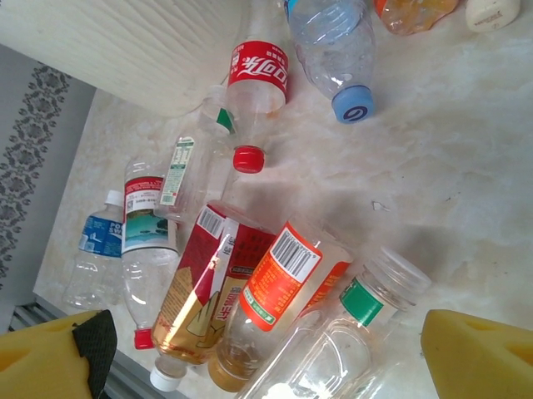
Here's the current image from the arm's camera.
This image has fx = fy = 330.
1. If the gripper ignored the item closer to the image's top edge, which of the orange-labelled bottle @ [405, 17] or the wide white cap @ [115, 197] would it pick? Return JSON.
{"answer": "the wide white cap"}
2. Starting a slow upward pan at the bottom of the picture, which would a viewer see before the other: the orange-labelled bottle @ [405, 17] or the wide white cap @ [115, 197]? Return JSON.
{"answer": "the wide white cap"}
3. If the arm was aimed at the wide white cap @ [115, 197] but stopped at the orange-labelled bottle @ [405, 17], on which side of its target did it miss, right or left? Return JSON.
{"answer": "right"}
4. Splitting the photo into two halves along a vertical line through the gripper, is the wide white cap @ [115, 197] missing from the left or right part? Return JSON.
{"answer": "right"}
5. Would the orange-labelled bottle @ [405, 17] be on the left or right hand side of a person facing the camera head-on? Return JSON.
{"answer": "left"}
